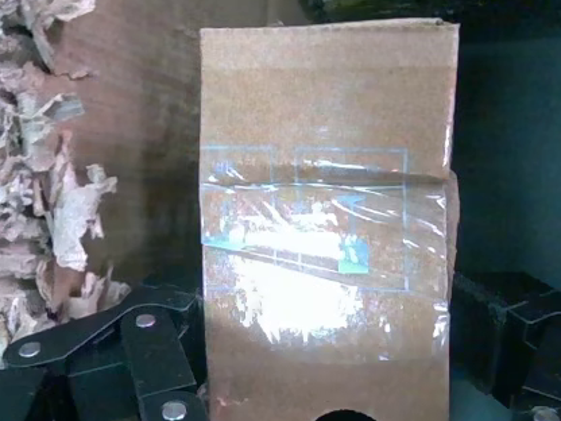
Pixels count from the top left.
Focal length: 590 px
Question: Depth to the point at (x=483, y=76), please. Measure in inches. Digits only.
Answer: 12.7

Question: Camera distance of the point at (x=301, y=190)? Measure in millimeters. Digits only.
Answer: 130

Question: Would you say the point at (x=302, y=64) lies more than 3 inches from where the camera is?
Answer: Yep.

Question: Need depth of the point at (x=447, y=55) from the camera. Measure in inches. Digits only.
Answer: 4.9

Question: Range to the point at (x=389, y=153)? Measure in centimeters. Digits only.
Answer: 12.7

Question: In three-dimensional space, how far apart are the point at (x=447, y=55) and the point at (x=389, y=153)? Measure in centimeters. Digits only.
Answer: 2.3

